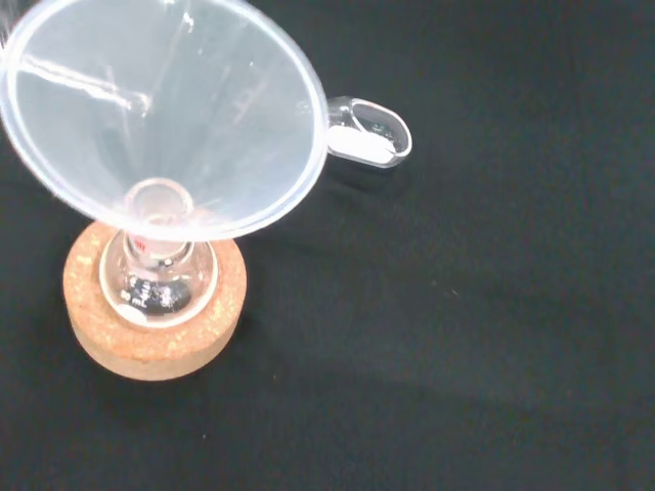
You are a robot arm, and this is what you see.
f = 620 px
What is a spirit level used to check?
It is used to check whether a surface is level or upright.

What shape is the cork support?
A round ring

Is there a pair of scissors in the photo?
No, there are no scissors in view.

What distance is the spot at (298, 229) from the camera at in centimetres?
Maybe 34.7 cm.

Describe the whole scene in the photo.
A wide, translucent funnel sits in the neck of a small clear glass flask, which rests on a cork ring. A clear piece of glassware holding something white sticks out from beside the funnel. Everything is on a dark surface, and the right side is mostly empty.

